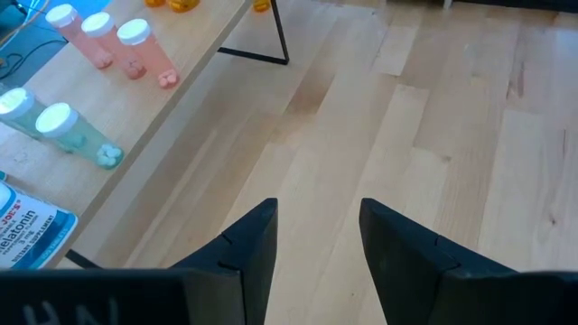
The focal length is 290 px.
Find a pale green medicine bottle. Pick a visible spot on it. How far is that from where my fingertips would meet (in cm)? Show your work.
Where the fingertips would meet: at (318, 216), depth ≈ 11.0 cm
Pale green medicine bottle: at (63, 126), depth ≈ 20.7 cm
Forward = object depth - fingertip depth = 20.7 - 11.0 = 9.7 cm
Right of the fingertips ≈ -17.3 cm
Down from the fingertips ≈ -4.6 cm
Total distance = √(forward² + right² + down²) = √(9.7² + (-17.3)² + (-4.6)²) = 20.4 cm
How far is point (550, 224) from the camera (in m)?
0.311
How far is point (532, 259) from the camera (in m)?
0.299
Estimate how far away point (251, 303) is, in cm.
7.1
